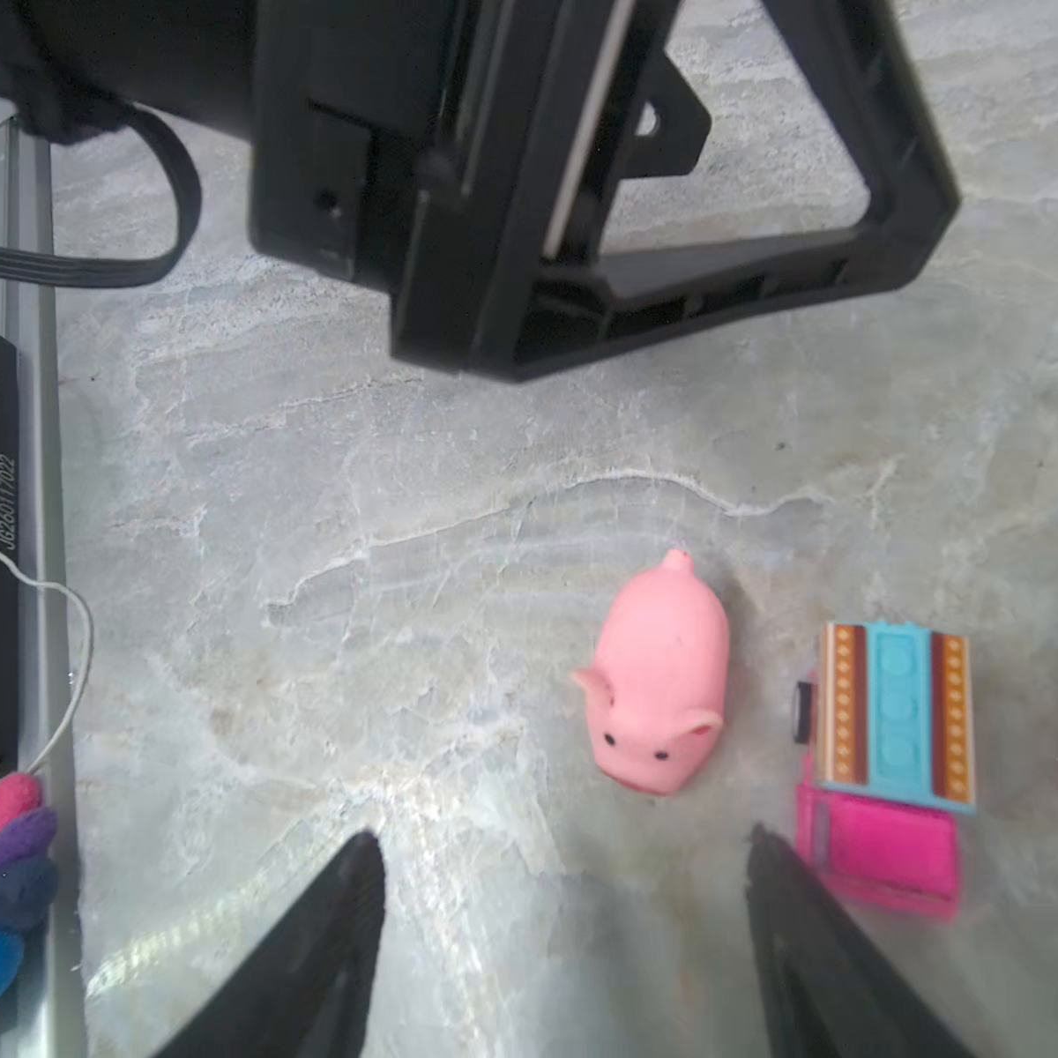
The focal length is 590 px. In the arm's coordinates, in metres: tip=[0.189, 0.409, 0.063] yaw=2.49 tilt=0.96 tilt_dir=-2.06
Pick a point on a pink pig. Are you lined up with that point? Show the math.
Pink pig: pixel (652, 685)
Spot straight below the gripper: (606, 860)
Error right in the image ≈ 0.016 m
Error up in the image ≈ 0.031 m
Image right, in the arm's axes = (cos(yaw), sin(yaw)) = (cos(2.49), sin(2.49)) = (-0.795, 0.606)
Image up, in the arm's axes = (-sin(yaw), cos(yaw)) = (-0.606, -0.795)
Move = error right × image right + error up × image up = 0.016 × (-0.795, 0.606) + 0.031 × (-0.606, -0.795) = (-0.032, -0.015) m
Goal = tip + move = (0.189, 0.409) + (-0.032, -0.015) = (0.157, 0.394) m
Length of the move = √((-0.032)² + (-0.015)²) = 0.035 m
Lined up (within 0.02 m)? 0.035 ≥ 0.02, so no
